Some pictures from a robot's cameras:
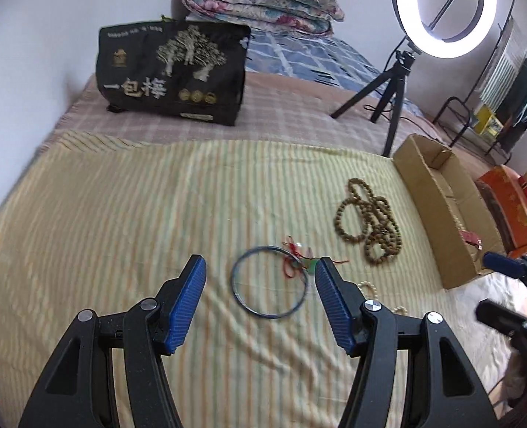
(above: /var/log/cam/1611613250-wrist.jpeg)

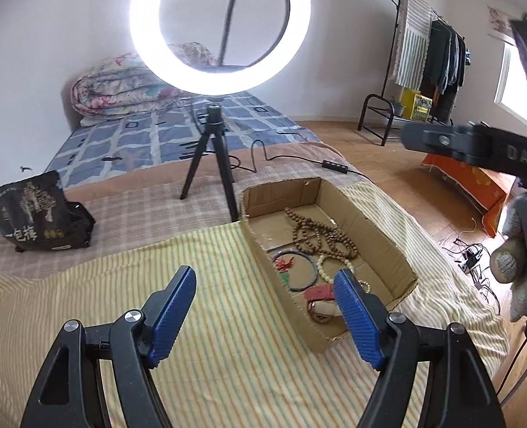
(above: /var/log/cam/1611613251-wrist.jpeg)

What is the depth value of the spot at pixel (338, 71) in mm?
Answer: 1657
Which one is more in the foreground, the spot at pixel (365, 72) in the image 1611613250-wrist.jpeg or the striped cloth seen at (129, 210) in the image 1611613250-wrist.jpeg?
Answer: striped cloth seen at (129, 210) in the image 1611613250-wrist.jpeg
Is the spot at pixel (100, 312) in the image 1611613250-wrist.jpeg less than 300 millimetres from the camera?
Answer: Yes.
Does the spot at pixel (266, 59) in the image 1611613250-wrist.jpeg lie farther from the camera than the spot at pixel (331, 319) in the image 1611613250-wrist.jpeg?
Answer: Yes.
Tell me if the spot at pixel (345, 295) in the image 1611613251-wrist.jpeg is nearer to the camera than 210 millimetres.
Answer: Yes.
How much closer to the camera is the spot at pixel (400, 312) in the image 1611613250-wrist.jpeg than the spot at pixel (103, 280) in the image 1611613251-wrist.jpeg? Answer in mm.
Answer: 67
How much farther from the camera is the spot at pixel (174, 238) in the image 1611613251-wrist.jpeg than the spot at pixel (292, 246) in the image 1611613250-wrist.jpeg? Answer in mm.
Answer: 125
